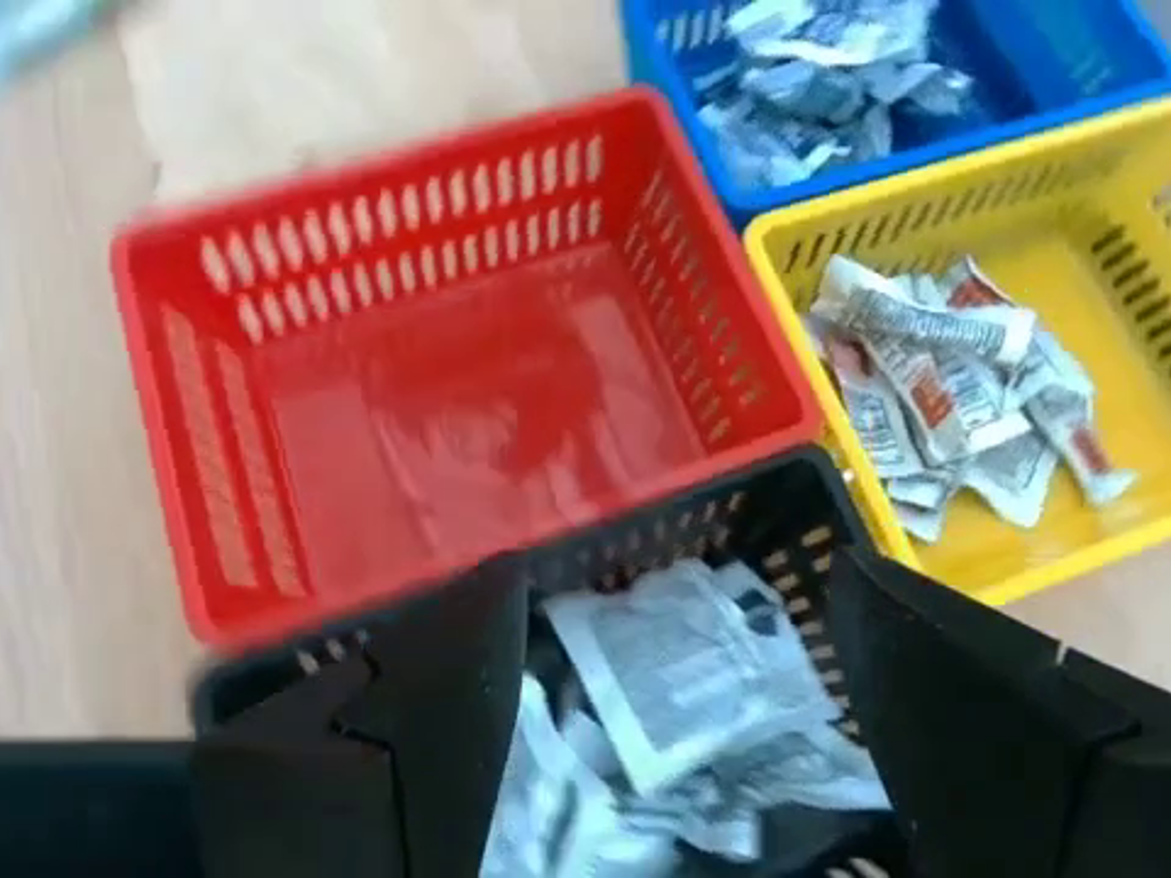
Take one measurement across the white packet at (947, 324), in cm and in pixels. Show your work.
True size ≈ 6.2 cm
Opposite edges: (820, 287), (1028, 348)
Apparent size = √((1028 − 820)² + (348 − 287)²) = 217 px
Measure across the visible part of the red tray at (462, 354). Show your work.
True size ≈ 15.0 cm
Opposite edges: (151, 444), (755, 282)
Apparent size = √((755 − 151)² + (444 − 282)²) = 625 px
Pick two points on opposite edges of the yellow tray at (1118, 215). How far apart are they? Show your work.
True size ≈ 11.4 cm
Opposite edges: (1002, 146), (1160, 540)
Apparent size = √((1160 − 1002)² + (540 − 146)²) = 424 px
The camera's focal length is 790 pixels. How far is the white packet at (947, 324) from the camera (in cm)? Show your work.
Depth = focal length × true size / apparent size = 790 × 6.2 / 217 = 22.6 cm
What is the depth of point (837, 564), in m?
0.104
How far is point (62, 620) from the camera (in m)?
0.221
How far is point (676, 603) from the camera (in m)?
0.209
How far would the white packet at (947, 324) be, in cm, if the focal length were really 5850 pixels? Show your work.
Depth = focal length × true size / apparent size = 5850 × 6.2 / 217 = 167.1 cm
